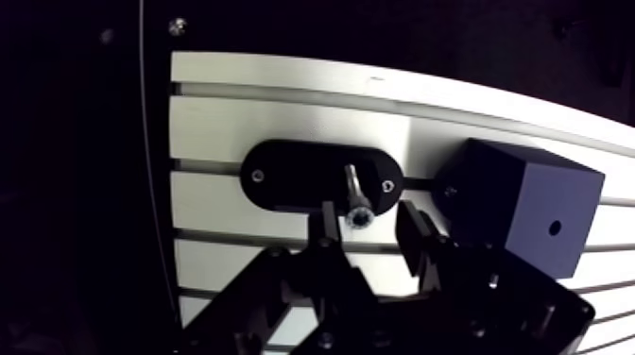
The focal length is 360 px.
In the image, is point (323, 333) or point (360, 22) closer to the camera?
point (323, 333)

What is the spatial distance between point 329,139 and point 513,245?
0.130 metres

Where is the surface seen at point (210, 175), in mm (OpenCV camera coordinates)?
(-61, -4, 232)

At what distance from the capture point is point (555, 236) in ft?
0.589

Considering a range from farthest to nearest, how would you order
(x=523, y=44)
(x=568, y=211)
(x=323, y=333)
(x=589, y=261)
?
(x=589, y=261) > (x=523, y=44) > (x=568, y=211) > (x=323, y=333)

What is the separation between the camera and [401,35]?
0.212m

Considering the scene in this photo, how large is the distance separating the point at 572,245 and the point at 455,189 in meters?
0.091

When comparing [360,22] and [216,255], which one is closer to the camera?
[360,22]

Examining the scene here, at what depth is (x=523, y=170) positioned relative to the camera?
0.167 meters

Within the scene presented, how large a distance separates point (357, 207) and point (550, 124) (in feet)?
0.592

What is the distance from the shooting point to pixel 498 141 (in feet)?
0.768

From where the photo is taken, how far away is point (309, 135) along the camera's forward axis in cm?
22.8

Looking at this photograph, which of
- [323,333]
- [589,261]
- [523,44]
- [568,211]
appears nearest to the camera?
[323,333]

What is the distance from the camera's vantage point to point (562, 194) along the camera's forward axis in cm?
17.2

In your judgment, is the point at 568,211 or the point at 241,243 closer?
the point at 568,211

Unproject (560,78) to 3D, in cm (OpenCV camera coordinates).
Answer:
(20.1, -8.0, 22.3)

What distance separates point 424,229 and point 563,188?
10.3cm

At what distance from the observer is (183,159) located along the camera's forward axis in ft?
0.768

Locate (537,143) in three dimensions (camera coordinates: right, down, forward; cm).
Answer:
(17.9, -2.9, 23.5)

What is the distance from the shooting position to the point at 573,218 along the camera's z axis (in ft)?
0.580

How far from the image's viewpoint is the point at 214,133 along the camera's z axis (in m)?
0.225

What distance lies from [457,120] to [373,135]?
0.208 ft

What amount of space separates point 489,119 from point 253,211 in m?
0.179
